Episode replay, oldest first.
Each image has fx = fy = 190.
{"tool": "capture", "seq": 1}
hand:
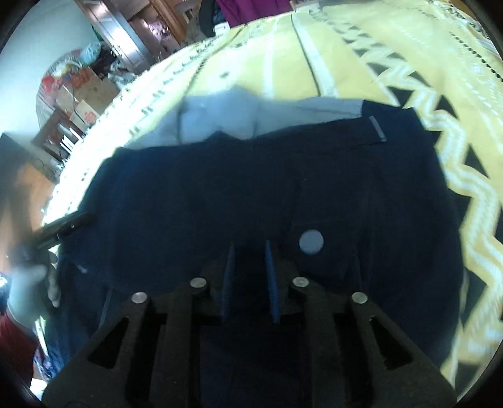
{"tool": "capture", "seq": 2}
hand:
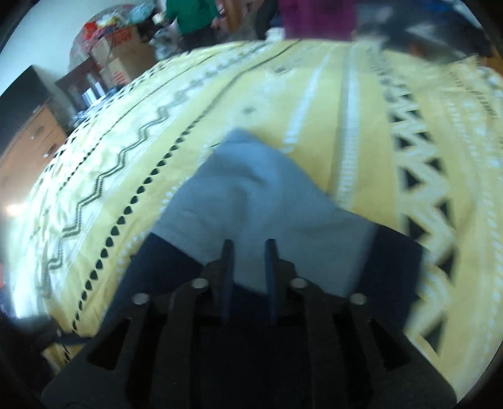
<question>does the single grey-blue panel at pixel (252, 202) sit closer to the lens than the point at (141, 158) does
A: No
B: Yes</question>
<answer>B</answer>
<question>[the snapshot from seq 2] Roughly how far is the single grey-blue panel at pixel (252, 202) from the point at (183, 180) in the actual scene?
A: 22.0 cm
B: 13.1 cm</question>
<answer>B</answer>
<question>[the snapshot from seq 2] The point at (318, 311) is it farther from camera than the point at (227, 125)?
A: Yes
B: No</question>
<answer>B</answer>
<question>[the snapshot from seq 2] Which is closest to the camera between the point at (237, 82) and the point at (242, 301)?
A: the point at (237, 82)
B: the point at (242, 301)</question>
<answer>B</answer>
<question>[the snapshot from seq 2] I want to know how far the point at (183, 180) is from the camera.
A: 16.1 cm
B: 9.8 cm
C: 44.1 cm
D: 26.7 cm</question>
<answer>D</answer>
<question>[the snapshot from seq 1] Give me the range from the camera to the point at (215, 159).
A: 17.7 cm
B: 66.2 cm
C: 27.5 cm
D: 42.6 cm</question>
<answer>A</answer>
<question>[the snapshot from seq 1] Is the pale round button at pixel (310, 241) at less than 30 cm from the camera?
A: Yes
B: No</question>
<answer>A</answer>
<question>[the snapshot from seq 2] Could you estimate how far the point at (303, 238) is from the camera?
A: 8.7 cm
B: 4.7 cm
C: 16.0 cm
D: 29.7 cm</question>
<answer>C</answer>
